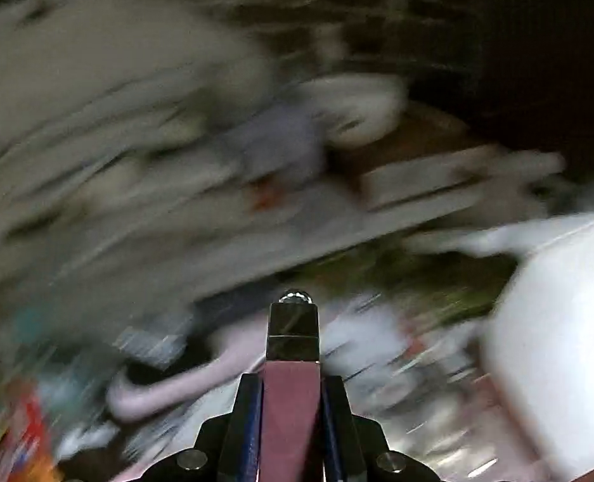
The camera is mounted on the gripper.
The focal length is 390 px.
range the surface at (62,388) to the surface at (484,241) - 13 inches
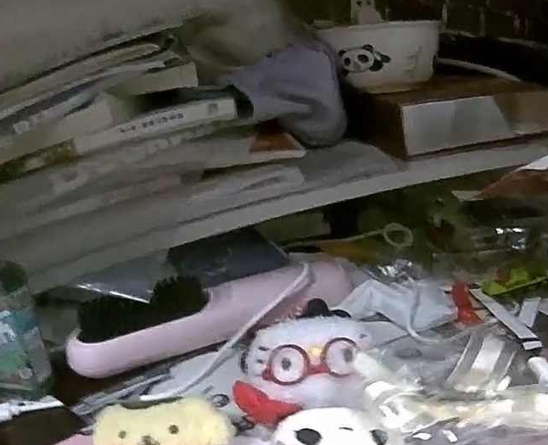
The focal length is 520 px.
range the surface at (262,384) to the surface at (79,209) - 8 inches
